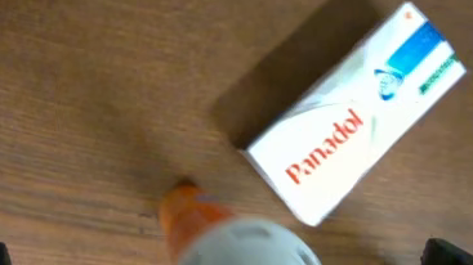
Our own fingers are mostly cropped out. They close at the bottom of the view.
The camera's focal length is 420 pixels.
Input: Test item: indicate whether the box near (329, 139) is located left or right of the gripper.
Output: right
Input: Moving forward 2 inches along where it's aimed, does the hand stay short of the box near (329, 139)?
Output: yes
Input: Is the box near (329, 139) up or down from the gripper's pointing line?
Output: down
